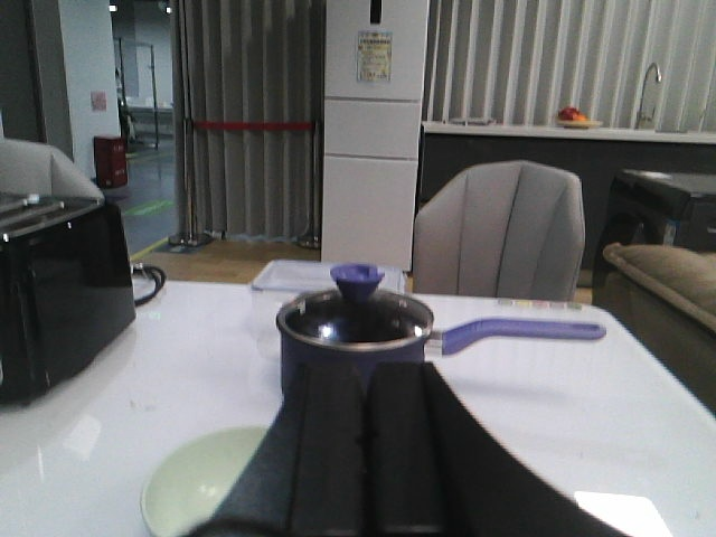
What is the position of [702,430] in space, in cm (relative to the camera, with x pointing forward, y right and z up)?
(57.9, 36.3, -18.2)

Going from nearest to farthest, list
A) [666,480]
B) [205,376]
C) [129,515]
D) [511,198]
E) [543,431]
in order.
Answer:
[129,515] → [666,480] → [543,431] → [205,376] → [511,198]

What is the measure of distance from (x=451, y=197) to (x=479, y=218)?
10.5 cm

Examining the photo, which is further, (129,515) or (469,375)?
(469,375)

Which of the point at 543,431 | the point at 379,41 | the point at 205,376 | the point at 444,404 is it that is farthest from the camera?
the point at 379,41

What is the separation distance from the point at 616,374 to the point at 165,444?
0.537 m

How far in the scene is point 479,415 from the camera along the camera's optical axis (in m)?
0.592

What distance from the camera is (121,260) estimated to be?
0.720m

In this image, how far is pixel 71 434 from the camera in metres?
0.531

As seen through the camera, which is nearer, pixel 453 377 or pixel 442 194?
pixel 453 377

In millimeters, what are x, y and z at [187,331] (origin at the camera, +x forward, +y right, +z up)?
(769, -232, -106)

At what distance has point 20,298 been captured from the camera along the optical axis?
53.9cm

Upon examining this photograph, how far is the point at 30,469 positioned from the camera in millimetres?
480

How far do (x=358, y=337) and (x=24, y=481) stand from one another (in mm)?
312

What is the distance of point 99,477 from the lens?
1.556 ft

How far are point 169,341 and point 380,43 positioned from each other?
285.4 cm

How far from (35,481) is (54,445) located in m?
0.051

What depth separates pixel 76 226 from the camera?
623 millimetres

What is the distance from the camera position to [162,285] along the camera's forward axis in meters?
0.923

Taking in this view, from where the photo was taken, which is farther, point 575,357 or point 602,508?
point 575,357

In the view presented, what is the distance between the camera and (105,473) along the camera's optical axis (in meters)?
0.478

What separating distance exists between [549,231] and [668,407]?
0.944 meters

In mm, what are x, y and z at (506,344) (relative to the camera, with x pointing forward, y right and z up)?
(771, 212, -123)
